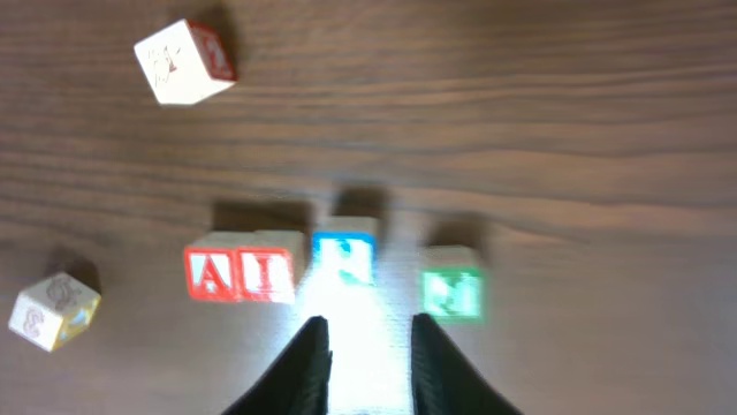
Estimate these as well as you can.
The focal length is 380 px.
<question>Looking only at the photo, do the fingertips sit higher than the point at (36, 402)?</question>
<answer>yes</answer>
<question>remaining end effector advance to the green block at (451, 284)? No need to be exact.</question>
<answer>0.08 m</answer>
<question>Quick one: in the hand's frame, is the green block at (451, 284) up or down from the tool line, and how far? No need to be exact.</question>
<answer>0.04 m down</answer>
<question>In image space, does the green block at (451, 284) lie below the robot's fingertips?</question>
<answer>no</answer>
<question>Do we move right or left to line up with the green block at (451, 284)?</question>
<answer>right</answer>
